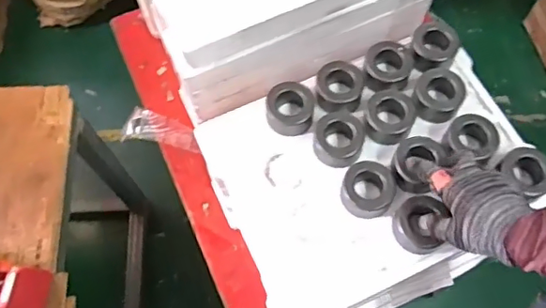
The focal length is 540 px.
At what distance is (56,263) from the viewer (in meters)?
0.842

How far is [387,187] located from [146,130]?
415 mm

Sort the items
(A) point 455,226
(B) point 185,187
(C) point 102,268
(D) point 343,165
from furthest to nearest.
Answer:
(C) point 102,268, (B) point 185,187, (D) point 343,165, (A) point 455,226

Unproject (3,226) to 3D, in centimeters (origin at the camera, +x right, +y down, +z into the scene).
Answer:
(-42.0, 11.3, 83.3)

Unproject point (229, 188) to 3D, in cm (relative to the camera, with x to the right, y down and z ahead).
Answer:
(-5.5, 4.3, 67.4)

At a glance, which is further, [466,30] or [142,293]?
[466,30]

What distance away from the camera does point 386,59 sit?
0.704 metres

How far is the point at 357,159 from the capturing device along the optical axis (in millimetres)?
675

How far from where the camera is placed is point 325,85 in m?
0.678

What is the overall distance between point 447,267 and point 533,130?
1009mm

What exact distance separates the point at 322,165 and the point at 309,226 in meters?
0.078

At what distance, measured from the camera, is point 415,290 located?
27.84 inches

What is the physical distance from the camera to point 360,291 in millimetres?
623

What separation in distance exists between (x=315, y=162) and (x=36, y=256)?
1.535 ft

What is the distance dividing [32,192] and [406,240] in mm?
591

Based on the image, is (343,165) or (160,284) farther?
(160,284)

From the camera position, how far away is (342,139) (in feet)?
2.232

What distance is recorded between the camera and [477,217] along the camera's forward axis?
1.688 feet

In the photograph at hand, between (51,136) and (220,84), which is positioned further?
(51,136)

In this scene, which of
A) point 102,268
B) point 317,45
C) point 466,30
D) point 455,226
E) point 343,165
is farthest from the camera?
point 466,30

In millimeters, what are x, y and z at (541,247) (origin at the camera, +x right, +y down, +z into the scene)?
(235, 82, 469)

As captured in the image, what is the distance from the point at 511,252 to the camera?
485mm

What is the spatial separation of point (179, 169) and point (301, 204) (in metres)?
0.260
